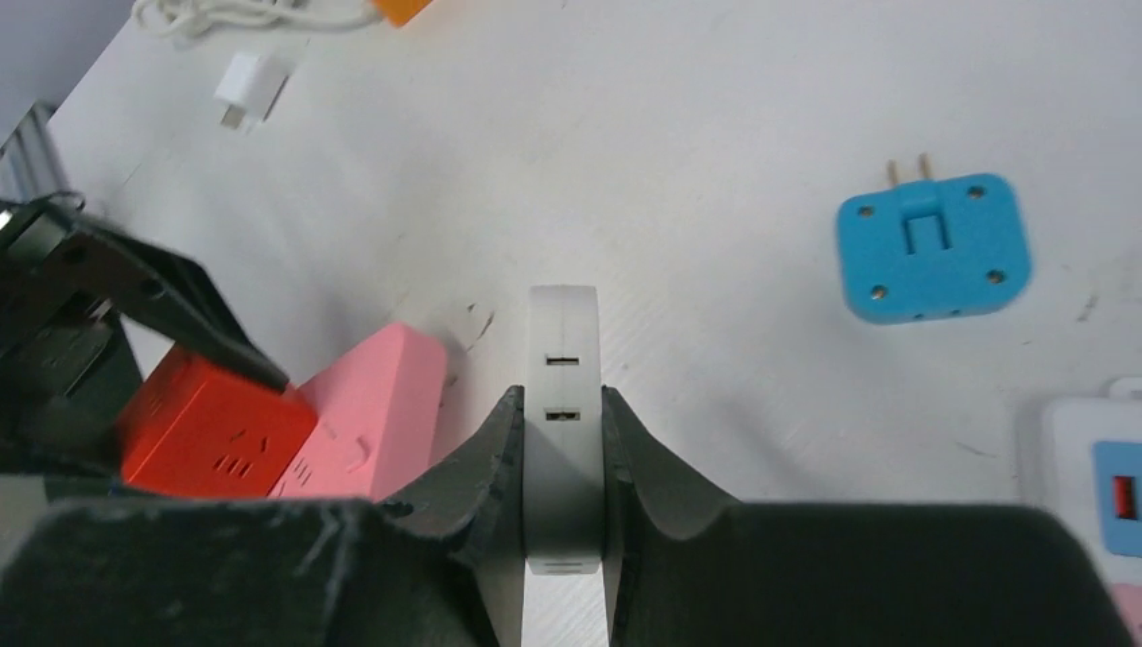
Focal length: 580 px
Prompt: What is the true length of the white plug @ (255, 77), not its size in pixels?
(1) 13 centimeters
(2) 3 centimeters
(3) 27 centimeters
(4) 6 centimeters
Response: 4

Prompt: Which is closest to the camera between the pink power strip @ (375, 394) and the white plug @ (255, 77)?
(1) the white plug
(2) the pink power strip
Response: 2

Prompt: Let me know the depth of the red cube socket @ (216, 432).
(1) 8 centimeters
(2) 14 centimeters
(3) 4 centimeters
(4) 26 centimeters
Response: 4

